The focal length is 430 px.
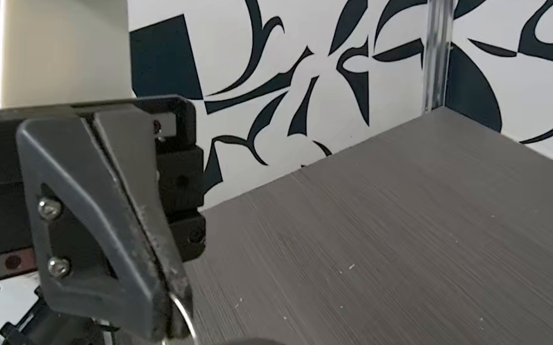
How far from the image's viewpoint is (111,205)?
4.62 inches

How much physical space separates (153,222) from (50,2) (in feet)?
0.28

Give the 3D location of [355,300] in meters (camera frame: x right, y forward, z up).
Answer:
(0.098, 0.551, -0.156)

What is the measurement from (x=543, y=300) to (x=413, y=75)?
51.7cm

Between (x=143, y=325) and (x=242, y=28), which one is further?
(x=242, y=28)

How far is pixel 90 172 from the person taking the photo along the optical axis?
4.89 inches

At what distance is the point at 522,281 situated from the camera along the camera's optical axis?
0.55 meters

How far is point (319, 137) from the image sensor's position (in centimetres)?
88.5

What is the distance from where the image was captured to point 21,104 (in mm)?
154

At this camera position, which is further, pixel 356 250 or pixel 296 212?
pixel 296 212

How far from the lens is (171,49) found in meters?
0.68

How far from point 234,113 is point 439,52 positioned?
426 mm

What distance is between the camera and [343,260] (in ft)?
1.99

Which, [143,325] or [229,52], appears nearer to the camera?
[143,325]

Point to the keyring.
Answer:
[192,331]

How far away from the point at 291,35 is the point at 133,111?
64.6 cm

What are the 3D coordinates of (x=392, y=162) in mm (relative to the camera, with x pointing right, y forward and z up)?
(197, 779, 14)

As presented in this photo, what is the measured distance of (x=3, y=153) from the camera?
0.14 m
